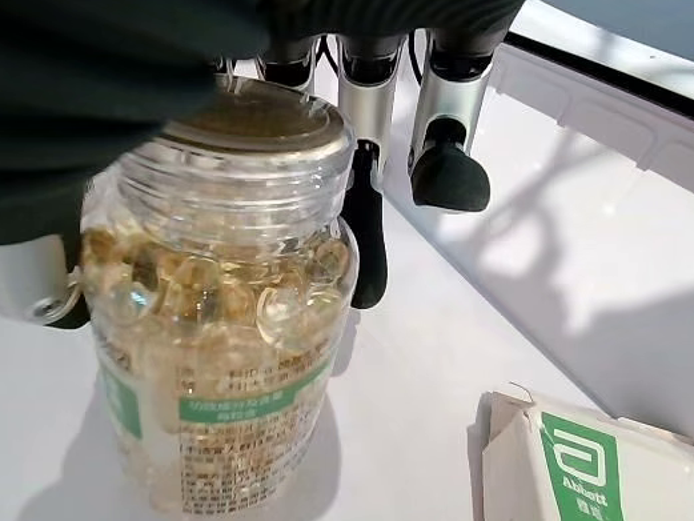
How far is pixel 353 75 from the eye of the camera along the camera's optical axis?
108 mm

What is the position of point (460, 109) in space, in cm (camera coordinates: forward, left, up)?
(10.3, -2.8, 3.7)

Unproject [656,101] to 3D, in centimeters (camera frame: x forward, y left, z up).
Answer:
(13.7, -10.0, 5.2)

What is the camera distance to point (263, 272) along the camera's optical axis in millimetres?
71

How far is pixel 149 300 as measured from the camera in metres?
0.066

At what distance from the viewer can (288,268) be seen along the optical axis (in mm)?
73

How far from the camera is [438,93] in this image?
101mm

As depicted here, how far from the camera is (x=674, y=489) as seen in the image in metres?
0.136

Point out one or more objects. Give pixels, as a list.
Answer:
- white box (582, 488)
- white label (231, 439)

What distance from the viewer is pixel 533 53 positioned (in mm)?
174

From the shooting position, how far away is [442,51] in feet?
0.305
